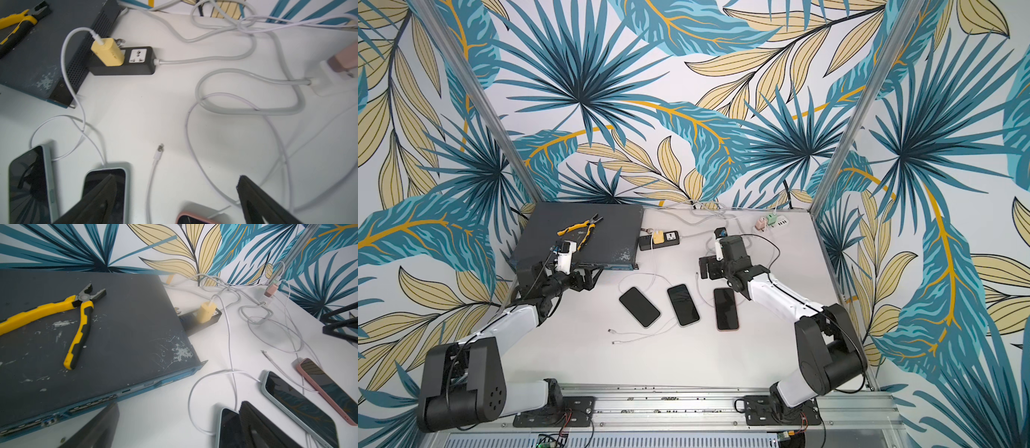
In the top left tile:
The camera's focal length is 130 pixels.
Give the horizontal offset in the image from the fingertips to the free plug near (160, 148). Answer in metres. left 0.029 m
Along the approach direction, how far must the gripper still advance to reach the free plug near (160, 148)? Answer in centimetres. 10.8 cm
